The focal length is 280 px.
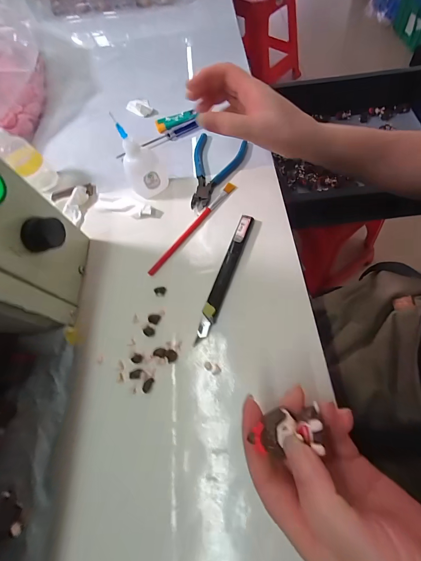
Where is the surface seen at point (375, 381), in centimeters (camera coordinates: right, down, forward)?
(18.8, 10.7, 32.9)

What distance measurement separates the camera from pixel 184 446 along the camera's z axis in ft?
0.880

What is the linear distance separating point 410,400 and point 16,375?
373mm

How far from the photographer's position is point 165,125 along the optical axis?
395mm

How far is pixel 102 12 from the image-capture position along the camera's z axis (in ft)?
1.840

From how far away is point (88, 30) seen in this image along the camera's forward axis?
60.2cm

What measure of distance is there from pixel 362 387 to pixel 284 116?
308 mm

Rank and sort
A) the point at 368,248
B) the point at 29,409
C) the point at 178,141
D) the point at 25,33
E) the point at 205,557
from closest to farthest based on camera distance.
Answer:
the point at 205,557 < the point at 29,409 < the point at 178,141 < the point at 25,33 < the point at 368,248

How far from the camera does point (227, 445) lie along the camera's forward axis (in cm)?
26.2

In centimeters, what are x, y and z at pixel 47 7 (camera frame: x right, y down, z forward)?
(-36.2, -60.7, 56.0)

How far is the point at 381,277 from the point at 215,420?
295 millimetres

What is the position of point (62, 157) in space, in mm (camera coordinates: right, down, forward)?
(-226, -198, 442)

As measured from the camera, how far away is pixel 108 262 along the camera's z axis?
0.342m

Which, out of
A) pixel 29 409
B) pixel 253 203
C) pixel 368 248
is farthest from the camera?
pixel 368 248

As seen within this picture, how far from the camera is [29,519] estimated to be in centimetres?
26.1

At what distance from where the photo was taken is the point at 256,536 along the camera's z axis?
24.0 cm

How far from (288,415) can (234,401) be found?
75mm

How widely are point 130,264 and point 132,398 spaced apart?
0.421ft

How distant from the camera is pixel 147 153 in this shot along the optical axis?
1.032 ft

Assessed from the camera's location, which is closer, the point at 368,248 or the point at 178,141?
the point at 178,141

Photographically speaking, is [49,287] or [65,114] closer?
[49,287]

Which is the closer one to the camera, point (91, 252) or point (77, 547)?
point (77, 547)

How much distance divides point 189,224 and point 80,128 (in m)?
0.281
